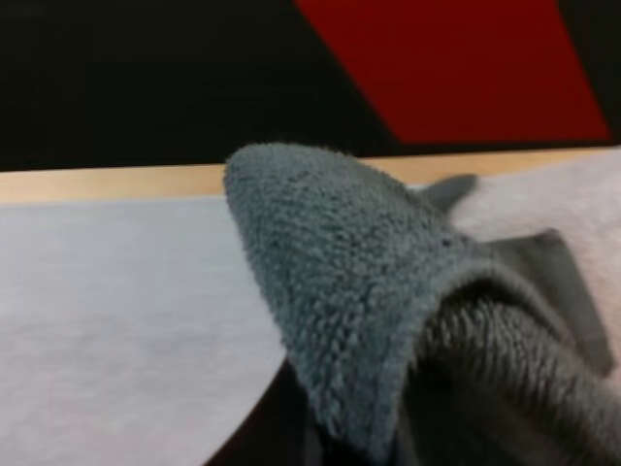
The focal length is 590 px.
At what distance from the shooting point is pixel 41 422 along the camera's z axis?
0.472 m

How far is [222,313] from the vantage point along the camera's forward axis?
0.489 meters

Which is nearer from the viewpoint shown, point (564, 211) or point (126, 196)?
point (564, 211)

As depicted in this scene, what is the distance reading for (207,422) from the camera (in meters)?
0.443

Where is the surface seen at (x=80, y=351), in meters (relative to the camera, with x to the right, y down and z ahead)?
(-0.199, 0.092, 0.498)

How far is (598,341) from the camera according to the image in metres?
0.397

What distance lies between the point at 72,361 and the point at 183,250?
0.129 meters

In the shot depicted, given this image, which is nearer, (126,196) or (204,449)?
(204,449)

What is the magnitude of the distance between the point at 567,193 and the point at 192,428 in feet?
1.135

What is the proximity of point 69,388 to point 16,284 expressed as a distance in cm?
13.0

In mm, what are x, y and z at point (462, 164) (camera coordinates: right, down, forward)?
(127, -68, 521)

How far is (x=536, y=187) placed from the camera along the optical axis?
1.604 ft

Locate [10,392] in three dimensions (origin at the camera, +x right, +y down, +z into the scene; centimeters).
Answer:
(-25.4, 12.5, 49.2)

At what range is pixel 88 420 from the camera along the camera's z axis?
46.4cm

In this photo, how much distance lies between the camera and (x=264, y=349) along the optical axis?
464 millimetres

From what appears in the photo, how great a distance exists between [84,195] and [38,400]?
206mm

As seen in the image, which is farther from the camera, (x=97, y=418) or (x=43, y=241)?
(x=43, y=241)

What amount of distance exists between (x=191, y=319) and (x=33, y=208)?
0.231 m

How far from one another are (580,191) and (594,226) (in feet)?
0.111

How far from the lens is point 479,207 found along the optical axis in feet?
1.605

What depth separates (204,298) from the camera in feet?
1.640
